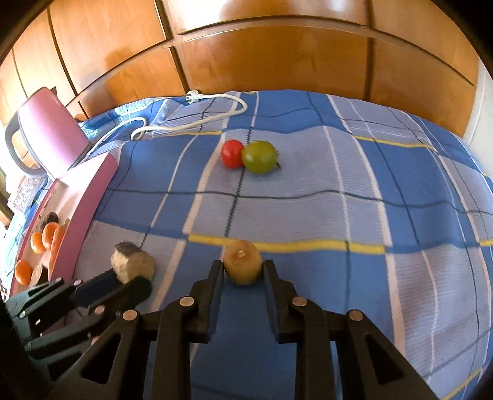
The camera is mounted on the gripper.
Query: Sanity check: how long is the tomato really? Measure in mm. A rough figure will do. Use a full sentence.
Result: Tip to tip, the tomato measures about 31 millimetres.
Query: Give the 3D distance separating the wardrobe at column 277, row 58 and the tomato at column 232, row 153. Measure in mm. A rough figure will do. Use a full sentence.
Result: A straight line from the wardrobe to the tomato would be 260 millimetres long.
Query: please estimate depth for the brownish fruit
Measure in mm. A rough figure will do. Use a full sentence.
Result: Measured from the camera, the brownish fruit is 109 millimetres away.
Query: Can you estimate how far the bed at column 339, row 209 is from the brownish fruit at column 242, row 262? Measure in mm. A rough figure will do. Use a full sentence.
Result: The vector from the brownish fruit to the bed has a length of 93 millimetres.
